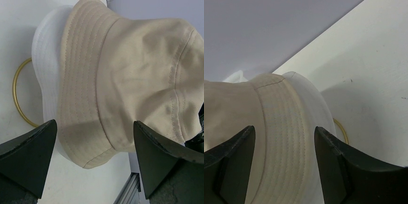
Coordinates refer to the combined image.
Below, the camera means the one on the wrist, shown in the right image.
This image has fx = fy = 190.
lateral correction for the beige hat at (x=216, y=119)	left
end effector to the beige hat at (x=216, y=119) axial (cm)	3.2
